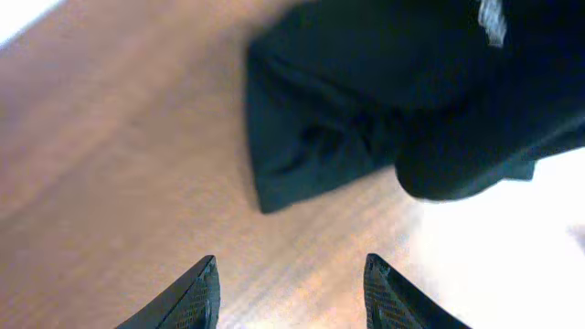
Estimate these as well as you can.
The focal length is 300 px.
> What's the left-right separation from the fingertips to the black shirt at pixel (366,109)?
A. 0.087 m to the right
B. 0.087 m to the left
A. 0.087 m to the right
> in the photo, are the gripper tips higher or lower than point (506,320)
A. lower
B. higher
B. higher
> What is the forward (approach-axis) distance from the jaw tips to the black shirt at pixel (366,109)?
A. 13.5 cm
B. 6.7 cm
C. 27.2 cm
C. 27.2 cm
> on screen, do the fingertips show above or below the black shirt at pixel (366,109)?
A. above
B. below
B. below
